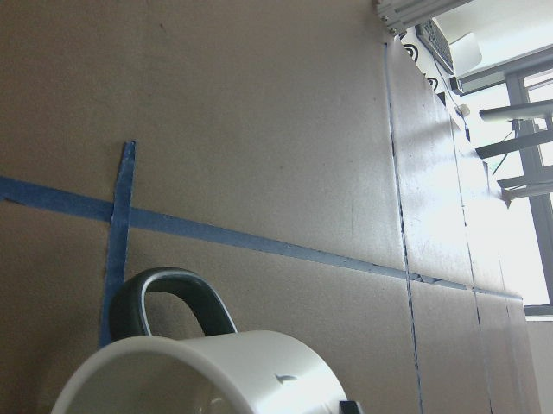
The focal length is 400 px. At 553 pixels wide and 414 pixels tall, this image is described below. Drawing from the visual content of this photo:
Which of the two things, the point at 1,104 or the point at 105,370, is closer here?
the point at 105,370

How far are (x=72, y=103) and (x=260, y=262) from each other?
0.151 m

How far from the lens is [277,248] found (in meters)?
0.296

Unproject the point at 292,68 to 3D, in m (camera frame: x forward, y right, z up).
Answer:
(0.359, 0.014, 0.126)

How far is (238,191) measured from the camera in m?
0.271

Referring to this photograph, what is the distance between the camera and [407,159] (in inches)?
23.18

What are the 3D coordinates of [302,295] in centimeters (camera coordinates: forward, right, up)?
(31.2, 2.0, -6.8)

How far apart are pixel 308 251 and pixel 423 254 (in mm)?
308

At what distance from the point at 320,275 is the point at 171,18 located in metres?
0.222

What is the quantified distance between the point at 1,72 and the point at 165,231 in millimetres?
101

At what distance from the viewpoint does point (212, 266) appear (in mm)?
240

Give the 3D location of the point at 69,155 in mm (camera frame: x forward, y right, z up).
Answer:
(181, -94, 24)

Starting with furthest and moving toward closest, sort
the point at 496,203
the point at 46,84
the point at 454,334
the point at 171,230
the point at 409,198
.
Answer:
the point at 496,203, the point at 454,334, the point at 409,198, the point at 171,230, the point at 46,84

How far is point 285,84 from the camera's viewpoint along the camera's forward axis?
1.131 ft

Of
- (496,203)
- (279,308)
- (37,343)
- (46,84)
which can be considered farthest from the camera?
(496,203)

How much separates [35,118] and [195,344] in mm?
122

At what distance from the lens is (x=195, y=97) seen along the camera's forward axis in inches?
9.97

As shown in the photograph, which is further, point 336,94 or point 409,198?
point 409,198

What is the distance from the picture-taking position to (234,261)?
25.7 centimetres

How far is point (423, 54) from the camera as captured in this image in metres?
1.253

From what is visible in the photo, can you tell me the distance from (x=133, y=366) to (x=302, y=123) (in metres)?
0.264

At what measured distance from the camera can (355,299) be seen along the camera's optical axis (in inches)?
15.04
